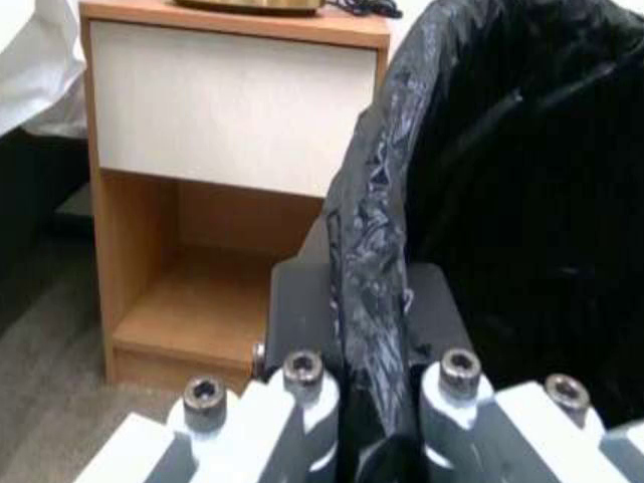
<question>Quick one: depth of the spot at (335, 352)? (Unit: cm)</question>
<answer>10.4</answer>
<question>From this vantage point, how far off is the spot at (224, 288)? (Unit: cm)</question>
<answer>89.5</answer>
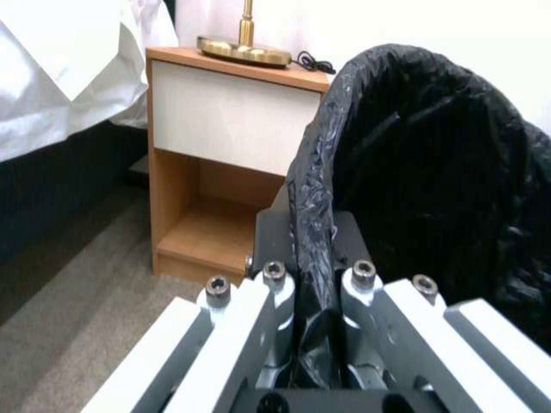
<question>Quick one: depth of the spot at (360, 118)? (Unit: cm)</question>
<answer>15.9</answer>
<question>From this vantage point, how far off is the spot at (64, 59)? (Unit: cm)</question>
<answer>38.5</answer>
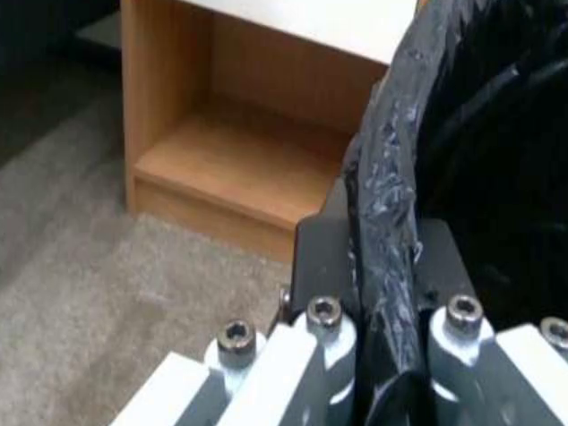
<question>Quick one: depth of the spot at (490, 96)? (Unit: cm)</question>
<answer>17.4</answer>
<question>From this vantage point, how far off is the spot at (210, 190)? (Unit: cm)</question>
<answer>69.2</answer>
